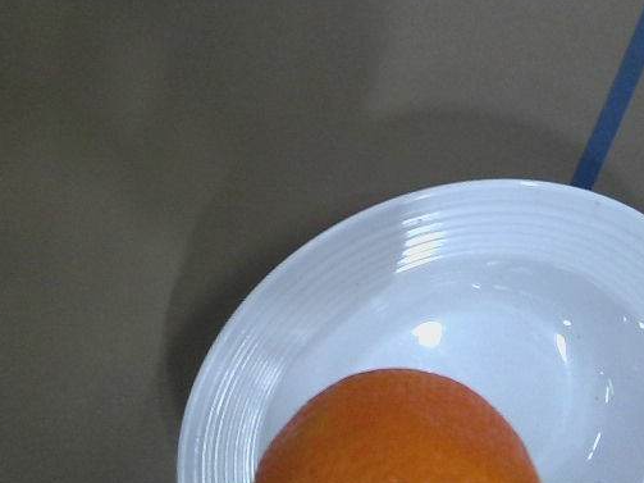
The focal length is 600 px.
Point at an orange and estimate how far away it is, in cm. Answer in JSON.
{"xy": [392, 433], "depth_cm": 12.8}
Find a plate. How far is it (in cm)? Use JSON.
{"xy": [543, 294], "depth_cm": 22.6}
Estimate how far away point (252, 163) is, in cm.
21.9
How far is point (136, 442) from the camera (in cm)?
24.2
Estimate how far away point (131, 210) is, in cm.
21.8
